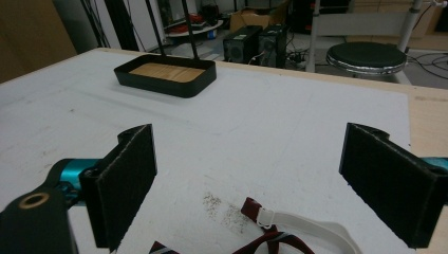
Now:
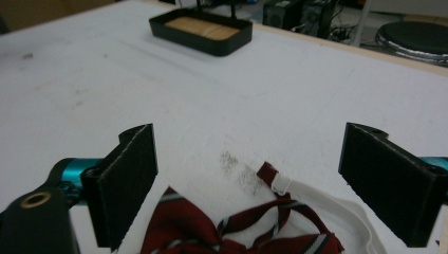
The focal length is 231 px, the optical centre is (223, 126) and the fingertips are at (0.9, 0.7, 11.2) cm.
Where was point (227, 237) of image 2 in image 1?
out of view
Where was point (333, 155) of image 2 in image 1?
[309, 178]
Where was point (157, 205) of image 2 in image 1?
out of view
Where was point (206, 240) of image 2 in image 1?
out of view
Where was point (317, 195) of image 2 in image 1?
[301, 222]
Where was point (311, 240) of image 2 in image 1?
out of view
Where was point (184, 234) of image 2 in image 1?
out of view
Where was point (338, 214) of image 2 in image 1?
[324, 237]
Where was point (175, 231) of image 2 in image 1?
out of view
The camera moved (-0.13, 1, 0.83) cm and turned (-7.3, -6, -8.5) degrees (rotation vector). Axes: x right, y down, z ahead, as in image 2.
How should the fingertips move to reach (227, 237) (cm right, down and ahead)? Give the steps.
Match in image 1: out of view, so can't triangulate
Depth by eye ~ 16.7 cm
Right of the camera = (x - centre x) * depth / focal length = (227 - 223) * 16.7 / 231 = 0.3 cm
Down from the camera = (y - centre y) * depth / focal length = (237 - 126) * 16.7 / 231 = 8.0 cm
Offset = (right, down, depth) - fingertips = (0.3, 8.0, 16.7) - (0.9, 0.7, 11.2) = (-0.6, 7.3, 5.5) cm
Between the fingers? no
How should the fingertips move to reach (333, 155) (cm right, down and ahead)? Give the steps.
Match in image 1: (309, 178)
Lens distortion: small
Corrected for the turn = (309, 178) rotated by (7.3, 6, 8.5) degrees = (328, 164)
Parallax in y = 164 - 155 = 9 px, too small to triangulate
Depth by eye ~ 21.9 cm
Right of the camera = (x - centre x) * depth / focal length = (333 - 223) * 21.9 / 231 = 10.4 cm
Down from the camera = (y - centre y) * depth / focal length = (155 - 126) * 21.9 / 231 = 2.7 cm
Offset = (right, down, depth) - fingertips = (10.4, 2.7, 21.9) - (0.9, 0.7, 11.2) = (9.5, 2.0, 10.7) cm
Between the fingers? no
